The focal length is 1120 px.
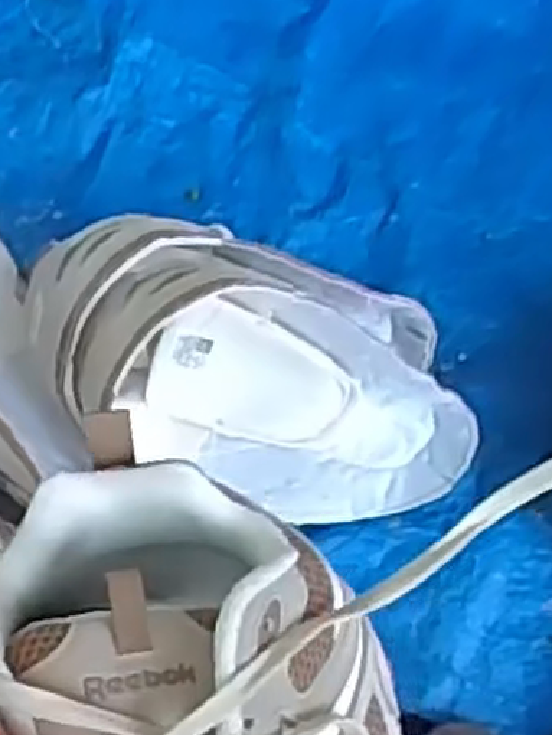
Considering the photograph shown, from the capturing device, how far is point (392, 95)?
2.725 ft

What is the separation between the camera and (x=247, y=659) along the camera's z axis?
31.6 cm

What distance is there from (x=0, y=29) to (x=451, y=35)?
0.330 metres

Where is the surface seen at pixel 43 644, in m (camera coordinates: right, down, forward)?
(-0.071, 0.085, 0.335)

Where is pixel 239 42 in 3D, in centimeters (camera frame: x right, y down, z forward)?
(-2.7, -23.7, 83.6)

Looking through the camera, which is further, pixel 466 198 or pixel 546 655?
pixel 466 198

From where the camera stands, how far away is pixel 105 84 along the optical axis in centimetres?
80.2

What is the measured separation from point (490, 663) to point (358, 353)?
21.5 centimetres

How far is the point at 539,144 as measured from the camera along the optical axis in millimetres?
826

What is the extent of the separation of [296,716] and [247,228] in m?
0.503

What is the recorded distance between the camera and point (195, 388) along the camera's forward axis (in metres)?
0.707

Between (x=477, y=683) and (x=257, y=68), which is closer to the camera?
(x=477, y=683)

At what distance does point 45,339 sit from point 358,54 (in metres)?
0.340

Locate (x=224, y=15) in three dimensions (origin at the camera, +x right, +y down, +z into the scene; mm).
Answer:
(-39, -258, 841)

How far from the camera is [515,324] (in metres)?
0.776

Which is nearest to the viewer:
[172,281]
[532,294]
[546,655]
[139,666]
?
[139,666]

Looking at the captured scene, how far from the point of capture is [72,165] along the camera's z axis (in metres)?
0.785

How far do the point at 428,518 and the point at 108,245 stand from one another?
27.4cm

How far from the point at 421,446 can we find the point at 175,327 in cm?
18.0

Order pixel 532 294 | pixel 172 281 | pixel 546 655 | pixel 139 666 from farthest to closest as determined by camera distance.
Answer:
pixel 532 294
pixel 546 655
pixel 172 281
pixel 139 666

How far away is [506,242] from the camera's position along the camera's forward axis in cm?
79.5

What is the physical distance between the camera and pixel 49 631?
33.8 centimetres
